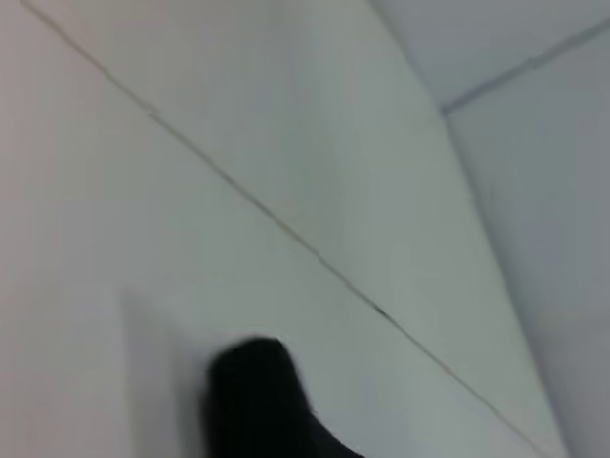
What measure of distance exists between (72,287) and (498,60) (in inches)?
37.23

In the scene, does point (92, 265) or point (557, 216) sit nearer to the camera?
point (92, 265)

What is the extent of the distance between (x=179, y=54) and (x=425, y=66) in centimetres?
73.3

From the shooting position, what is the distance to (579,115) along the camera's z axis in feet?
3.439

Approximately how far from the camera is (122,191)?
1.027ft

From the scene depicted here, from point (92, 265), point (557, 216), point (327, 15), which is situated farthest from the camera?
point (557, 216)

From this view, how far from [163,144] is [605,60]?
84.6 centimetres

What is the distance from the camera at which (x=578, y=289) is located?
0.963 meters

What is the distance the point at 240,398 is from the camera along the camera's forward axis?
0.299 m

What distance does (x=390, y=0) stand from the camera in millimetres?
1039

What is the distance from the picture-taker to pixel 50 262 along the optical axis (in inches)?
10.02

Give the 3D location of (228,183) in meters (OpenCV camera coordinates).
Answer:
(-0.038, -0.023, 0.407)

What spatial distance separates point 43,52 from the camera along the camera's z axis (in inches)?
12.23

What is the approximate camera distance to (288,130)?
0.529 metres

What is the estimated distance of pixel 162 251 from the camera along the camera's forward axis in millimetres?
318

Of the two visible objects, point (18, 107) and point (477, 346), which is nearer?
point (18, 107)

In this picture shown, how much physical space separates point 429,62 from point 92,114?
0.845m

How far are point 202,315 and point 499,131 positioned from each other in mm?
848

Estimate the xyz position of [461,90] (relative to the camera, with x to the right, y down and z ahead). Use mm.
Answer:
(216, -192, 1140)

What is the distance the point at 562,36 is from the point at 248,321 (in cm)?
87.0

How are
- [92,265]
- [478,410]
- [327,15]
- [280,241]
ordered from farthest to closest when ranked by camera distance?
1. [327,15]
2. [478,410]
3. [280,241]
4. [92,265]

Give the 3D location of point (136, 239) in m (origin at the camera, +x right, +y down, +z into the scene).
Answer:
(-0.063, 0.004, 0.306)

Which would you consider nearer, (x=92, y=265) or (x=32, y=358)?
(x=32, y=358)
